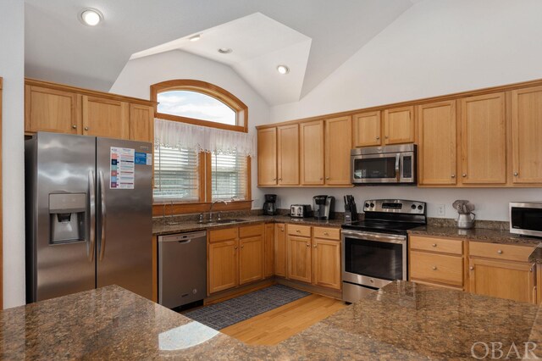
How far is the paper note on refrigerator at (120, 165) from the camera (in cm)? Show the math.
Endpoints: (122, 147), (122, 189)
Real span ≈ 38.0 cm
Span in pixels = 189 − 147 = 42 px
Focal length ≈ 330 px
Depth = focal length × real span ÷ span in pixels = 330 × 38.0 ÷ 42 = 298.6 cm
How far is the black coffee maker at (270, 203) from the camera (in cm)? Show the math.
Endpoints: (270, 193), (269, 215)
Real span ≈ 34.3 cm
Span in pixels = √((270 − 269)² + (215 − 193)²) = 22 px
Depth = focal length × real span ÷ span in pixels = 330 × 34.3 ÷ 22 = 514.5 cm
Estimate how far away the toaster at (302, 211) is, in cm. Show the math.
Endpoints: (290, 210), (311, 211)
Real span ≈ 31.7 cm
Span in pixels = √((311 − 290)² + (211 − 210)²) = 21 px
Depth = focal length × real span ÷ span in pixels = 330 × 31.7 ÷ 21 = 498.1 cm
